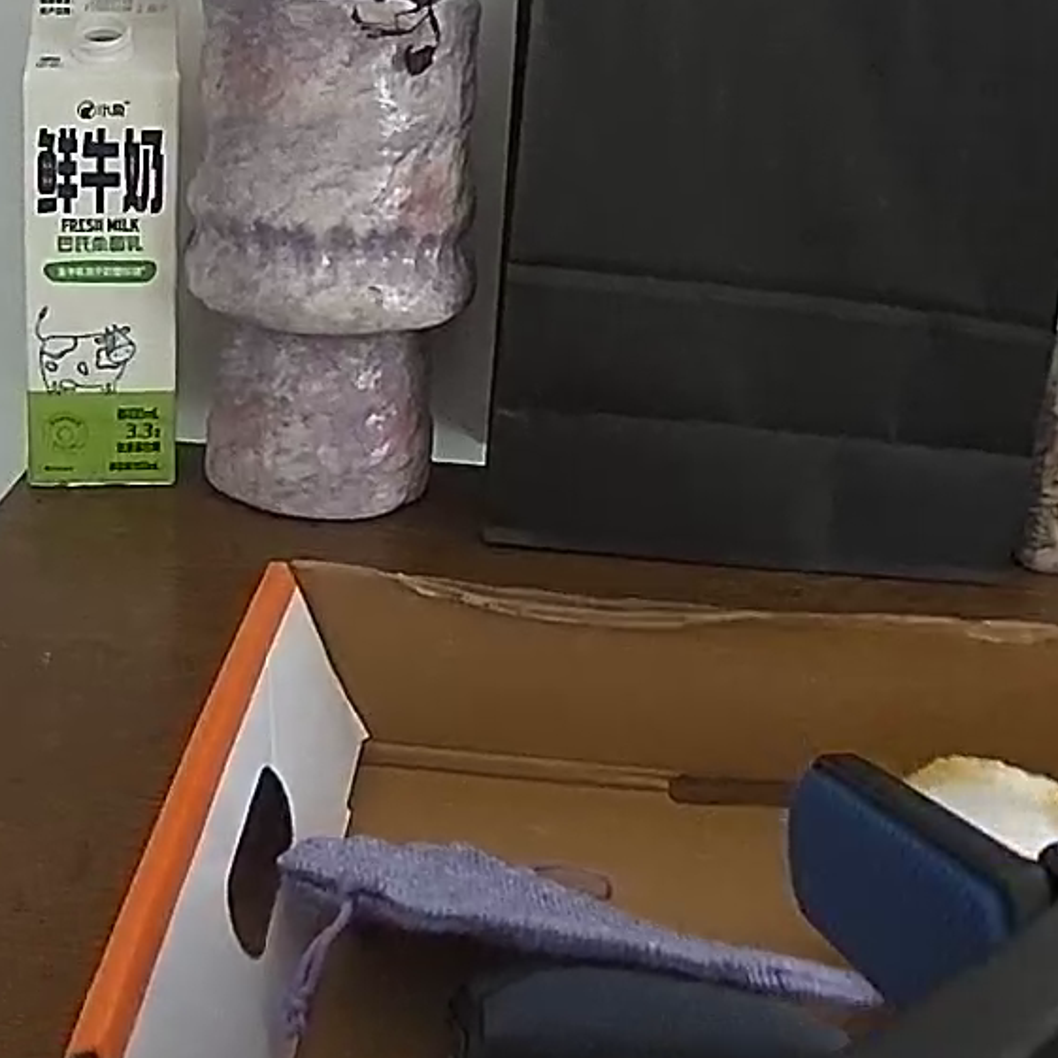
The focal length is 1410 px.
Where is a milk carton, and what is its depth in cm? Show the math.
Pixel: (99, 82)
Edge pixels: (25, 240), (174, 240)
Size in pixels = 174 - 25 = 149 px
Physical size: about 6.9 cm
Distance = focal length * physical size / size in pixels = 1410 * 6.9 / 149 = 65.3 cm
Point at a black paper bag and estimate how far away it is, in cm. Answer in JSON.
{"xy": [802, 74], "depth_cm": 57.2}
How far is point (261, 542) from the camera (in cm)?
63.3
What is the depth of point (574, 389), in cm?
61.8
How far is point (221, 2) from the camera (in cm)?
59.0
